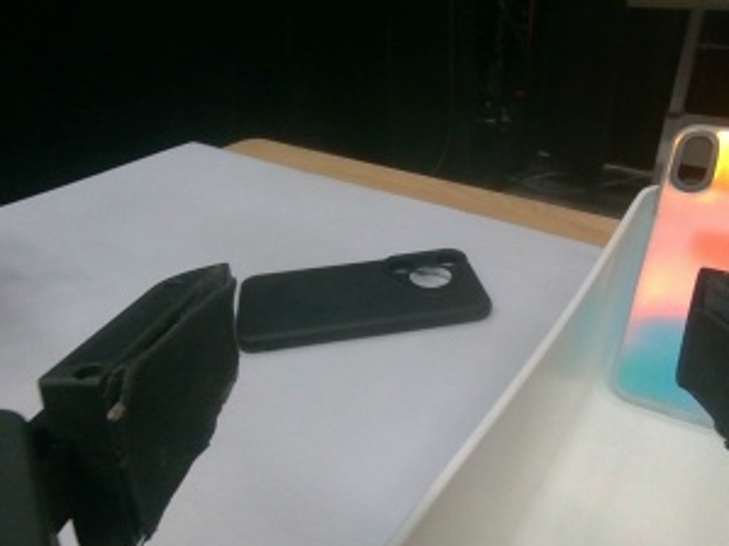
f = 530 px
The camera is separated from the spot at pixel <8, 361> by 33.8 cm.
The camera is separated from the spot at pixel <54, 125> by 111.5 cm.
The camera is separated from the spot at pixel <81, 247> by 45.9 cm.
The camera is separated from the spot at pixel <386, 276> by 37.1 cm.
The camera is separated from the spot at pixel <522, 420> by 17.1 cm.
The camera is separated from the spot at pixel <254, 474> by 25.4 cm.
